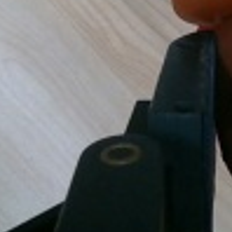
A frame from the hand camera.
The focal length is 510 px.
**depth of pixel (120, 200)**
0.065 m

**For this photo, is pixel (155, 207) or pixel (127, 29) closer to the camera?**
Pixel (155, 207)

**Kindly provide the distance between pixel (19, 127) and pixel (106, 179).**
0.290 m

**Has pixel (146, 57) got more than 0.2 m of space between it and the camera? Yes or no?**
Yes

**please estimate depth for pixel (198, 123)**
0.076 m

